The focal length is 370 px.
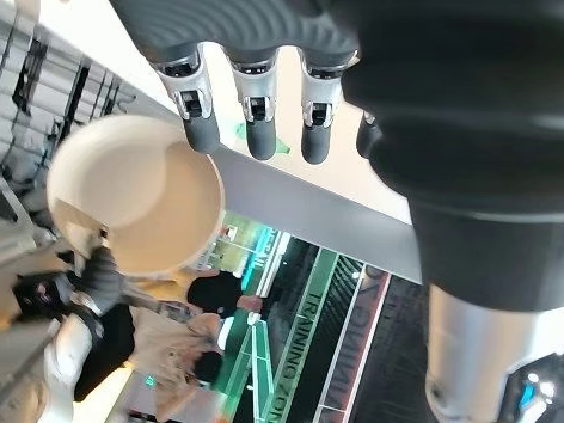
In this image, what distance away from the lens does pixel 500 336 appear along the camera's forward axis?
0.075 metres

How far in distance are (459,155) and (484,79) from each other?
1.2cm

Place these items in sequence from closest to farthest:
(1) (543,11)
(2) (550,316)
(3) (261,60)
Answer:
1. (1) (543,11)
2. (2) (550,316)
3. (3) (261,60)

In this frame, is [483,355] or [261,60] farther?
[261,60]

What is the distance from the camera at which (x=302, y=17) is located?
8.0 cm

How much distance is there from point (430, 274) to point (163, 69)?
10.2cm

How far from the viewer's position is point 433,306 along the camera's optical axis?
8.4 cm

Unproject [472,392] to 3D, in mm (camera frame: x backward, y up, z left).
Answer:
(-86, -43, -45)

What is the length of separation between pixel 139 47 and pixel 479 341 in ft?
0.367

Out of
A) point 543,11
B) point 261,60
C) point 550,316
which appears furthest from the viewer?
point 261,60

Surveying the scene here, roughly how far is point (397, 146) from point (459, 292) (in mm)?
33

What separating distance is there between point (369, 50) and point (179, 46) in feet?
0.201

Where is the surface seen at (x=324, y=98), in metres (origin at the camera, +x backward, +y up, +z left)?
(-0.163, 0.048, -0.018)

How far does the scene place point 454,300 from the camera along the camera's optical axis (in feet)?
0.255

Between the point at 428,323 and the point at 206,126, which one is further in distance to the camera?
the point at 206,126

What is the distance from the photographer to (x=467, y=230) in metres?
0.067

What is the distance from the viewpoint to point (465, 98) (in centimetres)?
5.5

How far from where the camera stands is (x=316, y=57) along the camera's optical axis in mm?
132

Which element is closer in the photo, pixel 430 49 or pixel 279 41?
pixel 430 49

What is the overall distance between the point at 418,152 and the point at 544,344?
48mm

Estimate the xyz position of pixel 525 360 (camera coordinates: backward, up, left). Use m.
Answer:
(-0.077, -0.031, -0.051)

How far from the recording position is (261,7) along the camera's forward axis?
8.2cm

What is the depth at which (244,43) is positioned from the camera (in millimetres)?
94
